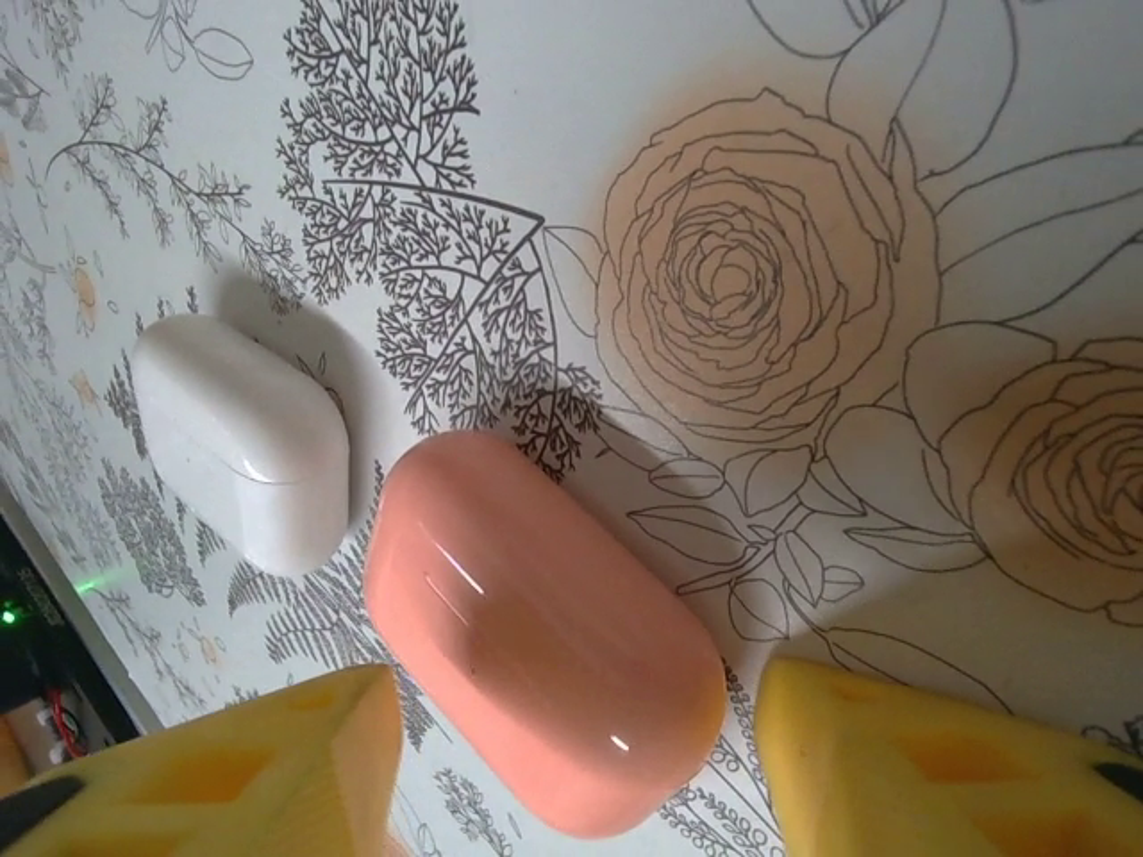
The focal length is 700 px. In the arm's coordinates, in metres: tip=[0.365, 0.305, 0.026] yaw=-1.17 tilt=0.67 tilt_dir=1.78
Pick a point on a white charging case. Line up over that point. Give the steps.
White charging case: pixel (243, 432)
Going straight down, the gripper lands at: (585, 693)
Offset right in the picture ≈ -0.072 m
Offset up in the picture ≈ 0.024 m
Picture right, in the arm's axes = (cos(yaw), sin(yaw)) = (cos(-1.17), sin(-1.17)) = (0.390, -0.921)
Picture up, in the arm's axes = (-sin(yaw), cos(yaw)) = (0.921, 0.390)
Move = offset right × picture right + offset up × picture up = -0.072 × (0.390, -0.921) + 0.024 × (0.921, 0.390) = (-0.006, 0.076) m
Target = tip + move = (0.365, 0.305) + (-0.006, 0.076) = (0.359, 0.381) m
Distance to move = √((-0.006)² + 0.076²) = 0.076 m
Lined up before the move (within 0.02 m)? 0.076 ≥ 0.02, so no
